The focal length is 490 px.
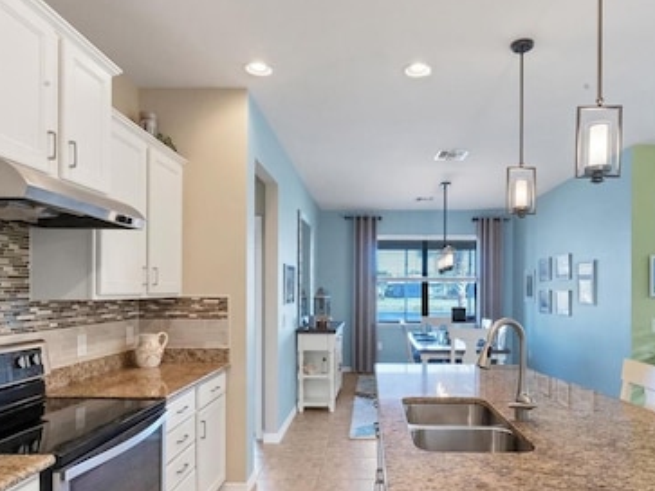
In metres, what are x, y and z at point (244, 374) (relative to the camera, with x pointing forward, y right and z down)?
(3.29, -0.55, 0.87)

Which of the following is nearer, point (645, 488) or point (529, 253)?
point (645, 488)

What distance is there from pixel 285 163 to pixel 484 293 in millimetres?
4383

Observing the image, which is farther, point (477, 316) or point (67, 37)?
point (477, 316)

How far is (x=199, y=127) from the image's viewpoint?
3.45 metres

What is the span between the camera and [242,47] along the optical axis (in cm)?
287

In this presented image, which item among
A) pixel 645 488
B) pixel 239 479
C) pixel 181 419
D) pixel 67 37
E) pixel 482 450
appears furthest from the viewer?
pixel 239 479

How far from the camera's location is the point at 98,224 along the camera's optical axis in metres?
2.33

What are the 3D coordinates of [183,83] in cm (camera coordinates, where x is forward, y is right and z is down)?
(340, -92, -103)

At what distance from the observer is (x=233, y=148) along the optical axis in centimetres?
342

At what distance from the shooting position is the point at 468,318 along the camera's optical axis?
765 centimetres

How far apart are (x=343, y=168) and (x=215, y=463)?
11.2 ft

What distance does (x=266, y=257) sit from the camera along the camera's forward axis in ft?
15.3

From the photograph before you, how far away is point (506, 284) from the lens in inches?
311

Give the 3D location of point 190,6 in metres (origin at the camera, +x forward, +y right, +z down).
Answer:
(2.50, -0.64, -1.12)

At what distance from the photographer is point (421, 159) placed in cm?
508

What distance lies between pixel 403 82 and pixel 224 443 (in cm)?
261

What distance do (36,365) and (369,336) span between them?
237 inches

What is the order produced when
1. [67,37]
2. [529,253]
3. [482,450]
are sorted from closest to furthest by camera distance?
[482,450]
[67,37]
[529,253]

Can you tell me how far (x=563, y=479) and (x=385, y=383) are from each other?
4.33 feet

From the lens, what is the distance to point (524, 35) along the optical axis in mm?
2598

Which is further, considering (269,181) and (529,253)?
(529,253)

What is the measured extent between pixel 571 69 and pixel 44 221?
2.95 metres
